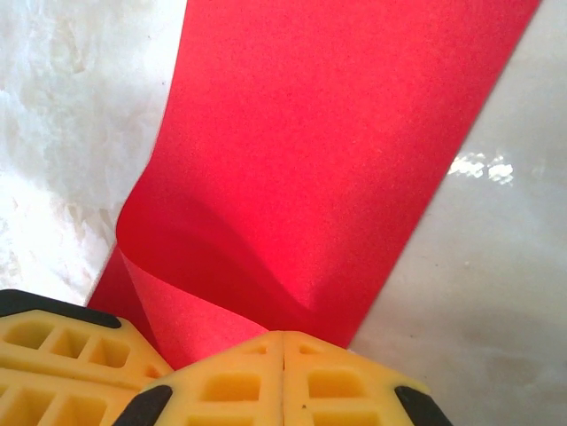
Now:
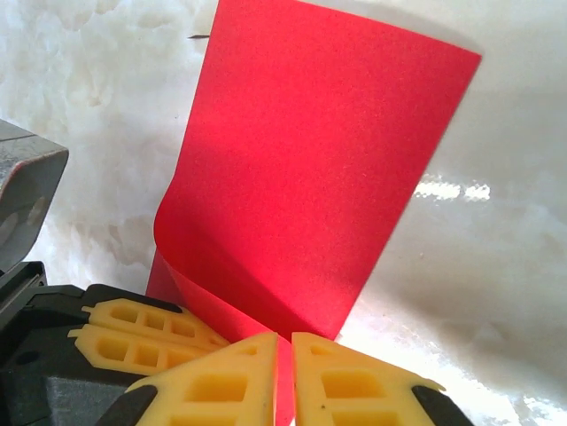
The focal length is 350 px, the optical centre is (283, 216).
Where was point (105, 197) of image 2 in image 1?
[95, 177]
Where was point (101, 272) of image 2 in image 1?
[95, 258]
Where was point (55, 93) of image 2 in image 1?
[40, 59]
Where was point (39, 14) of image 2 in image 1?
out of view
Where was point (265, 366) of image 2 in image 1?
on the gripper
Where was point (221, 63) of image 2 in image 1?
[213, 12]
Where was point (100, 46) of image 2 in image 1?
[80, 0]
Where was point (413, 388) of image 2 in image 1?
on the gripper
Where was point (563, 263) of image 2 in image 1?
out of view
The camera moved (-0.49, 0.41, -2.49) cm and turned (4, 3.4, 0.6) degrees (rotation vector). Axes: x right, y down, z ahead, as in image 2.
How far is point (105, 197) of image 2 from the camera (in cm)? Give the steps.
Same point in image 1: (95, 177)
Lens distortion: small
Corrected for the turn = (95, 177) rotated by (-4, -3.4, -0.6) degrees = (68, 203)
Shift in x = 68 - 105 = -37 px
Pixels from centre = 68 - 283 = -215 px
Depth = (focal length * move right - pixels from centre * move ahead) / shift = (350 * (-0.49) - (-215) * (-2.49)) / (-37) = (-171.5 - 535.35) / (-37) = -706.85 / (-37) = 19.1 cm
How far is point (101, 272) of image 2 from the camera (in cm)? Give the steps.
Same point in image 1: (95, 258)
Lens distortion: small
Corrected for the turn = (95, 258) rotated by (-4, -3.4, -0.6) degrees = (66, 287)
Shift in x = 66 - 101 = -35 px
Pixels from centre = 66 - 283 = -217 px
Depth = (focal length * move right - pixels from centre * move ahead) / shift = (350 * (-0.49) - (-217) * (-2.49)) / (-35) = (-171.5 - 540.33) / (-35) = -711.83 / (-35) = 20.3 cm
